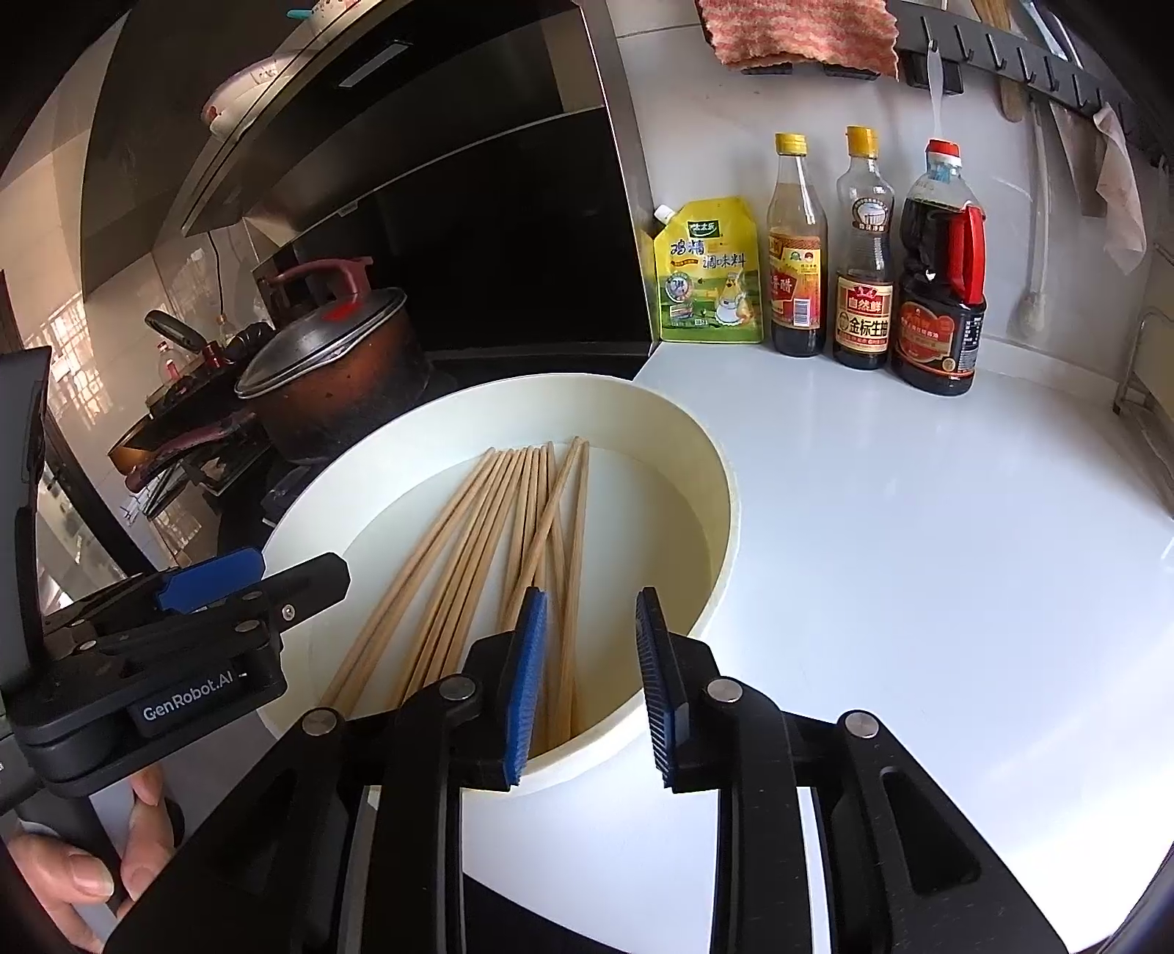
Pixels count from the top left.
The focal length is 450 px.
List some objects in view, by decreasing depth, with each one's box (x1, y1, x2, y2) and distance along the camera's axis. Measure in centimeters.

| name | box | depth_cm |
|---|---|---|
| yellow seasoning pouch | [655, 197, 763, 343] | 45.8 |
| soy sauce bottle | [768, 133, 828, 357] | 35.0 |
| soy sauce bottle | [832, 126, 894, 370] | 34.8 |
| brown cooking pot | [236, 261, 431, 464] | 31.9 |
| wooden chopstick | [422, 451, 519, 685] | 31.2 |
| glass bottle yellow cap | [776, 133, 808, 156] | 29.7 |
| wooden chopstick | [321, 448, 496, 707] | 28.4 |
| white bowl | [261, 374, 739, 792] | 27.7 |
| wooden chopstick | [440, 454, 522, 677] | 27.6 |
| wooden chopstick | [387, 451, 508, 709] | 22.8 |
| wooden chopstick | [555, 444, 590, 743] | 19.7 |

